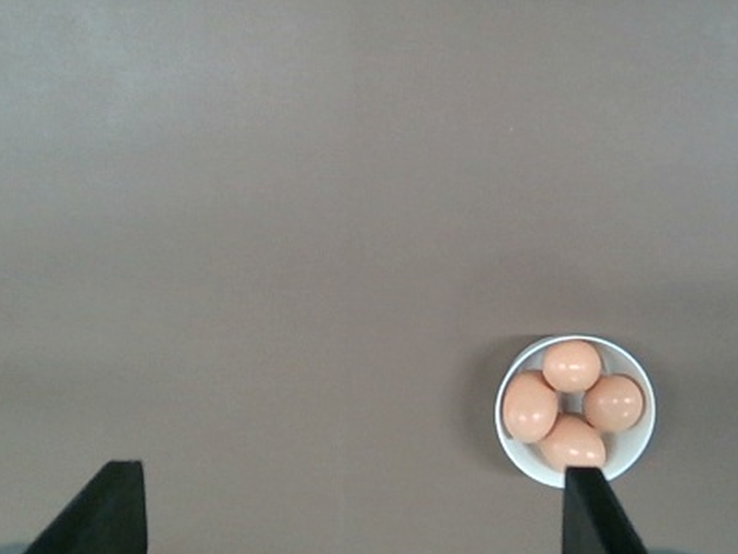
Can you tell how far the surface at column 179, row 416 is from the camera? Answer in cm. 60.3 centimeters
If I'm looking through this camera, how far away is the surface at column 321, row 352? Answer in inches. 23.0 inches
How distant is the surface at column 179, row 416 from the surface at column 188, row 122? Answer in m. 0.240 meters
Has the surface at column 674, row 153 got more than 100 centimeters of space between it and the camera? No
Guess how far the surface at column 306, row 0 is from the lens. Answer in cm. 53.0 centimeters
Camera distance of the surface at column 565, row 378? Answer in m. 0.523 meters
